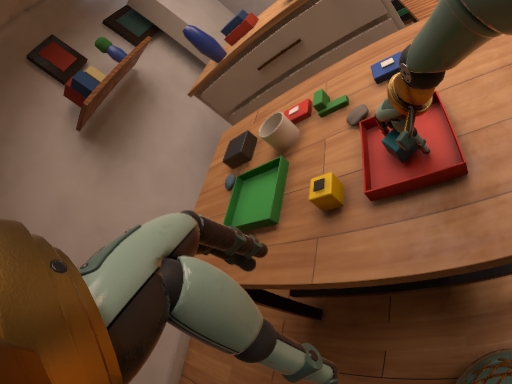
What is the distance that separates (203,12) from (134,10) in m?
0.826

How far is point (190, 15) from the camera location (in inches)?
89.49

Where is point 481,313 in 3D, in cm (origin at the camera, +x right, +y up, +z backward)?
(90.1, -48.6, -65.6)

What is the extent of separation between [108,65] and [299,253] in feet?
8.192

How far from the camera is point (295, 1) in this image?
43.17 inches

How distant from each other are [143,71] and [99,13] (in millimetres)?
957

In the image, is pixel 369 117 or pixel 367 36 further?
pixel 367 36

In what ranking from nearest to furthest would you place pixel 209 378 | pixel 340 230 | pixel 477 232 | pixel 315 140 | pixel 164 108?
1. pixel 477 232
2. pixel 340 230
3. pixel 315 140
4. pixel 209 378
5. pixel 164 108

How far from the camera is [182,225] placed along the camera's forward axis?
9.9cm

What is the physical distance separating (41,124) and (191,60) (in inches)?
74.58

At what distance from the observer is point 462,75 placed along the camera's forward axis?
14.39 inches

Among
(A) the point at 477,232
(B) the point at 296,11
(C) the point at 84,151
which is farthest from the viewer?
(C) the point at 84,151

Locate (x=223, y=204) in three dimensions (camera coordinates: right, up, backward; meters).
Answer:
(-0.103, -0.040, -0.807)

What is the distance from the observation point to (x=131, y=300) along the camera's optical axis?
0.054 meters

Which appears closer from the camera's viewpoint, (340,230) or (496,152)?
(496,152)

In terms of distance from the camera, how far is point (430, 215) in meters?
0.323

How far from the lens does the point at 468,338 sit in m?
0.645

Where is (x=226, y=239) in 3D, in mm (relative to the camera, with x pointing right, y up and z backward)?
(-16, -26, -138)

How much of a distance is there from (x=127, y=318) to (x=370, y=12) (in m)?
1.540

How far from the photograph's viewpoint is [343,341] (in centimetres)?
105.6

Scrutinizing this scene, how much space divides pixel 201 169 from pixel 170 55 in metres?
1.412

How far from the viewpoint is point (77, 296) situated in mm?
37

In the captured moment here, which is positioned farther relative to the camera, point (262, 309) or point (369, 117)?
point (262, 309)
